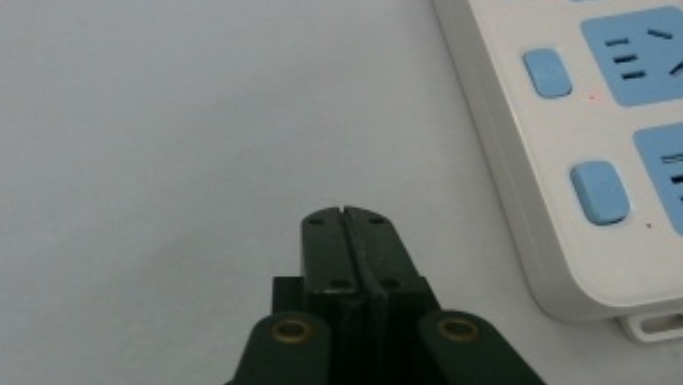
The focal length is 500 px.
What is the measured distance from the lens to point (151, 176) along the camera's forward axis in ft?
0.577

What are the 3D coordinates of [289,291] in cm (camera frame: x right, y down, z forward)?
(-0.9, 1.7, 8.5)

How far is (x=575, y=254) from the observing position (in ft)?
0.465

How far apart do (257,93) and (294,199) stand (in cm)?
4.7

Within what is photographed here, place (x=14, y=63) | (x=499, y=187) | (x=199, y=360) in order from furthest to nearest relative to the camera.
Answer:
1. (x=14, y=63)
2. (x=499, y=187)
3. (x=199, y=360)

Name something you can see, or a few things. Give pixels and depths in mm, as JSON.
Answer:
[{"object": "strip", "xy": [621, 86], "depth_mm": 162}]

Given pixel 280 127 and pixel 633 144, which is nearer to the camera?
pixel 633 144

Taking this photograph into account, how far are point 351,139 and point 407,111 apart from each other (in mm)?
24

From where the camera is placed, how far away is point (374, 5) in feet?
0.688

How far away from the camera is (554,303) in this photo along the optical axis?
152mm

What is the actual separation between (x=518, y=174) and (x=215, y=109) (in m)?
0.109

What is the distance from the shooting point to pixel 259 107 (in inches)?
7.44

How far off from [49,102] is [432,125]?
0.147m

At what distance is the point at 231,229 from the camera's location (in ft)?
0.554

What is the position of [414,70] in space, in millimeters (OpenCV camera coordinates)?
(27, -47, 198)

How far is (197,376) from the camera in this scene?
149 millimetres

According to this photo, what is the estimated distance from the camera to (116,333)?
6.04 inches

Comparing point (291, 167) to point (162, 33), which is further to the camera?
point (162, 33)
